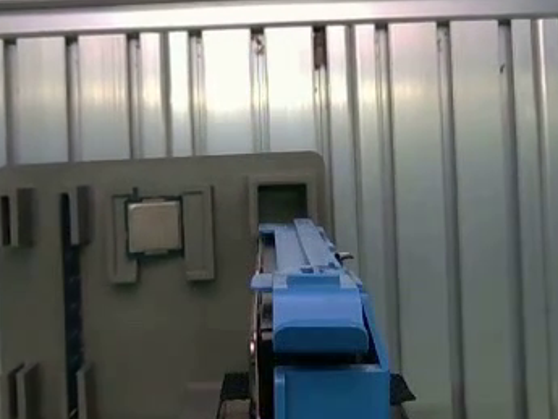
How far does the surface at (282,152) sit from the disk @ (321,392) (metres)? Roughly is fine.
0.29
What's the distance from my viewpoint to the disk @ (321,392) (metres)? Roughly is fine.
0.12
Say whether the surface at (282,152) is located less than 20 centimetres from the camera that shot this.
No.
